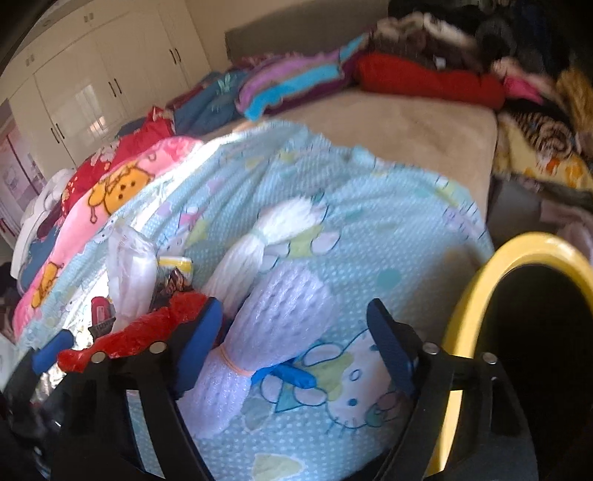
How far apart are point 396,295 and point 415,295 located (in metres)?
0.017

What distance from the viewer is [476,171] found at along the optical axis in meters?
0.274

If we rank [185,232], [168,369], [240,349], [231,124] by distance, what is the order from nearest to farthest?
[168,369], [240,349], [185,232], [231,124]

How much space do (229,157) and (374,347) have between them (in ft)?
1.348

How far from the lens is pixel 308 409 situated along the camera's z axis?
5.00 inches

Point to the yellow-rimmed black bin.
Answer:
(519, 296)

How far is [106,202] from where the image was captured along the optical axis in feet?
1.338

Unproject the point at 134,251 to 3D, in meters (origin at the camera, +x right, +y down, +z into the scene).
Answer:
(-0.131, 0.006, 0.152)

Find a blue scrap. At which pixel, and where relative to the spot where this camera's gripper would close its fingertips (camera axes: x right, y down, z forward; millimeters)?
[285, 374], offset (-7, 50, 3)

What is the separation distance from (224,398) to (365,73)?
79.3cm

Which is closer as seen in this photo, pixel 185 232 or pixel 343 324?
pixel 343 324

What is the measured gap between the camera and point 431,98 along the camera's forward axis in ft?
1.566

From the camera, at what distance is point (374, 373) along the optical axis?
0.136m

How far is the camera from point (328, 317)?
0.418 feet

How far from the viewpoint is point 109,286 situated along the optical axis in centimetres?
15.9

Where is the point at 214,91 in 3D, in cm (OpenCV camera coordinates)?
(-30.0, -57.0, 67.2)

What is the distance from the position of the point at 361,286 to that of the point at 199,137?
0.757 meters

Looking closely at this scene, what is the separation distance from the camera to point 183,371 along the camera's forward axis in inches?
2.56

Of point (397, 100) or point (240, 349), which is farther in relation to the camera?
point (397, 100)
